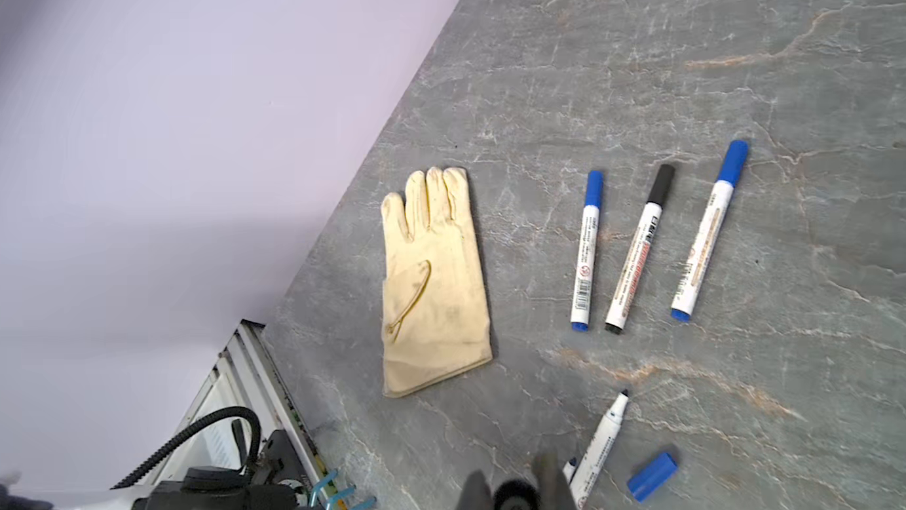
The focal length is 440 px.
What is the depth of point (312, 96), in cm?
60.9
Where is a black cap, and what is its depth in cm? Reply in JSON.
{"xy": [663, 178], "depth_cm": 36.1}
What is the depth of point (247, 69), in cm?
55.3
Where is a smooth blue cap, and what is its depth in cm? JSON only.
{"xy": [734, 162], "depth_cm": 33.4}
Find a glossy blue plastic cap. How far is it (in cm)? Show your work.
Location: (646, 481)
Opposite edges: (631, 493), (673, 459)
Size in pixels = sqrt((673 - 631)^2 + (493 - 459)^2) = 54 px
Real size ≈ 3.5 cm
Depth = focal length * real size / size in pixels = 440 * 3.5 / 54 = 28.5 cm
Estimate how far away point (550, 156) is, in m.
0.452
